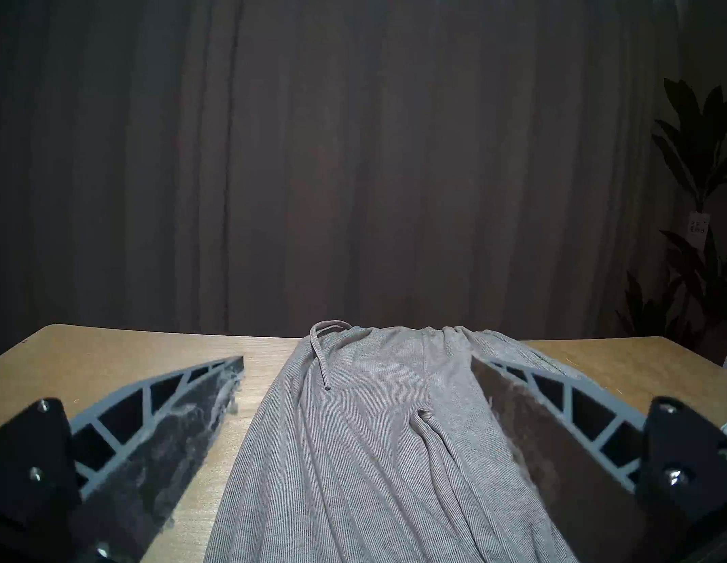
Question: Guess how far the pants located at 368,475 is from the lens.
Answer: 0.268 metres

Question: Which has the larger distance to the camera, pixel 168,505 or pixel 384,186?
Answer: pixel 384,186

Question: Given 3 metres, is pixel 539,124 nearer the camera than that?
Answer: yes

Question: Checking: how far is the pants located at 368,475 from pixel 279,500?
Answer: 0.075 metres

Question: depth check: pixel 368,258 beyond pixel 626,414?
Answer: yes

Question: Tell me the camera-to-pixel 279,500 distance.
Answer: 0.232 metres

